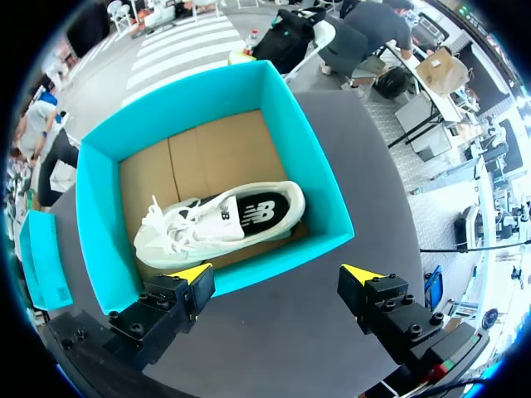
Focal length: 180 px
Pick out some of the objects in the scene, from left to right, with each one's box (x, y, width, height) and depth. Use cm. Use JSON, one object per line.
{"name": "brown cardboard box", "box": [120, 110, 187, 159], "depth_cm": 30.9}
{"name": "white sneaker", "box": [134, 182, 171, 87], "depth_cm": 20.4}
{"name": "black backpack", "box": [374, 67, 40, 32], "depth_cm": 127.8}

